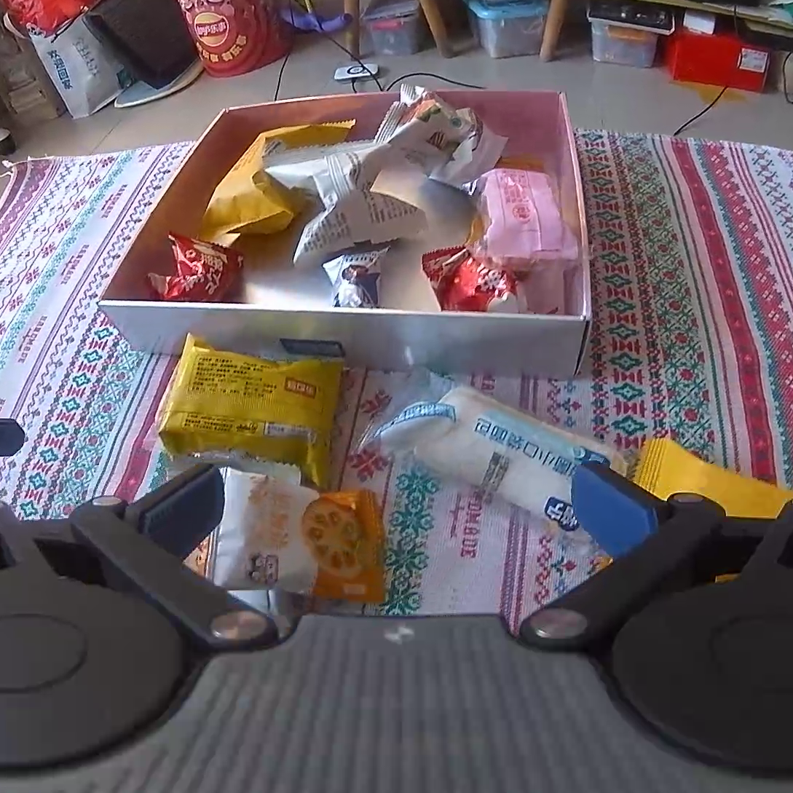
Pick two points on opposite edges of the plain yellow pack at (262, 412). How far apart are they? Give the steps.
Real size ~ 7.6 cm
Endpoints: (166, 396), (332, 425)
Apparent size = sqrt((332 - 166)**2 + (425 - 396)**2) = 169 px
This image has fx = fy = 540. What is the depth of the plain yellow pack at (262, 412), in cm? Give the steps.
Depth = focal length * real size / apparent size = 540 * 7.6 / 169 = 24.3 cm
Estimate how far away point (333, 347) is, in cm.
25.7
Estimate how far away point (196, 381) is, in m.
0.227
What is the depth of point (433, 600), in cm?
19.9
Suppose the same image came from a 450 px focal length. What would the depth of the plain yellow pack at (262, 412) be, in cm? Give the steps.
Depth = focal length * real size / apparent size = 450 * 7.6 / 169 = 20.2 cm
